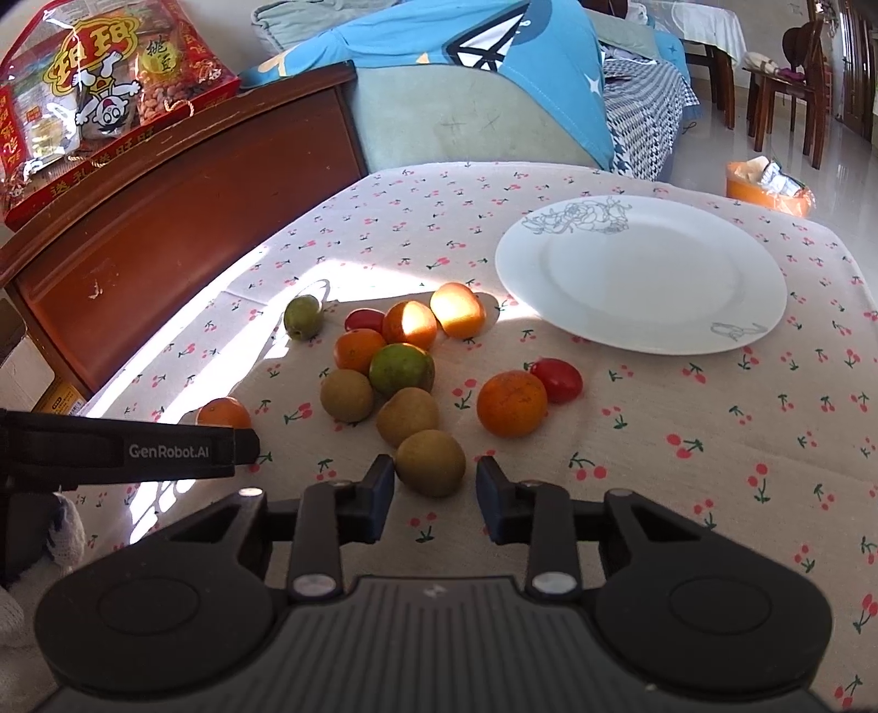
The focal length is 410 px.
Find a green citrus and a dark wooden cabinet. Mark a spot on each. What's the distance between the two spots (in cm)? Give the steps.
Green citrus: pixel (402, 369), depth ~ 19.9 cm
Dark wooden cabinet: pixel (181, 220), depth ~ 33.4 cm
Gap in the image plane ~ 28.1 cm
Depth gap = 33.4 - 19.9 = 13.5 cm
Straight-line distance = sqrt(gap in the image plane**2 + depth gap**2) = sqrt(28.1**2 + 13.5**2) = 31.2 cm
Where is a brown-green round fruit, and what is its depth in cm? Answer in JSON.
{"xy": [431, 462], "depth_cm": 16.2}
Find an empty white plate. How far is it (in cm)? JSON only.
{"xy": [642, 272], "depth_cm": 24.4}
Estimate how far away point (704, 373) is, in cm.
18.0
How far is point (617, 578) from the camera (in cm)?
5.5
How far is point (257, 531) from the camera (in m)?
0.075
